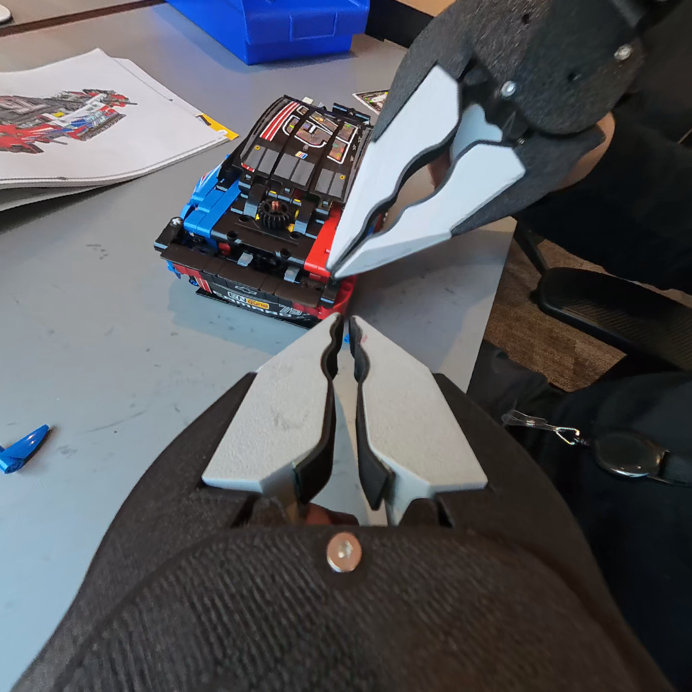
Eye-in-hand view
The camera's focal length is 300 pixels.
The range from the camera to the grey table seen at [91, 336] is 18.0 cm.
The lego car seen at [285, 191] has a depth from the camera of 18.1 cm.
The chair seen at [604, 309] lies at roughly 30.3 cm from the camera.
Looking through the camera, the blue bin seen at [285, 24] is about 36.2 cm away.
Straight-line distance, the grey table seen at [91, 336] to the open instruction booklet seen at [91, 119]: 23.8 cm.
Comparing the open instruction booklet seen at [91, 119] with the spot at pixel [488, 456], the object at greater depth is the open instruction booklet seen at [91, 119].
